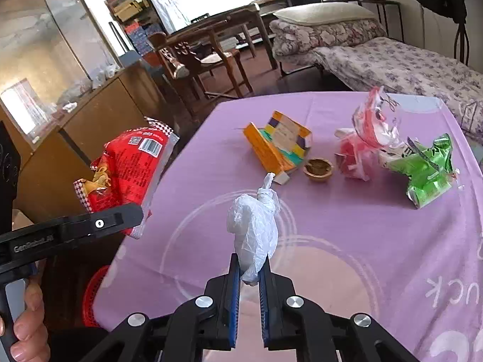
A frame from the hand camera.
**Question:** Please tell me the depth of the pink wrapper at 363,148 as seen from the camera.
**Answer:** About 18.1 centimeters

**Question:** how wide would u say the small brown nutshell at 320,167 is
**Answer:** About 3.3 centimeters

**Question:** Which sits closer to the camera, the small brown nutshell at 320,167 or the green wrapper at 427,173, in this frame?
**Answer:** The green wrapper

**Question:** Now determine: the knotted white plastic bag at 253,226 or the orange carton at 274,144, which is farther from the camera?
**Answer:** The orange carton

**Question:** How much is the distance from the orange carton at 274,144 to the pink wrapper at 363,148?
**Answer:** About 13.6 centimeters

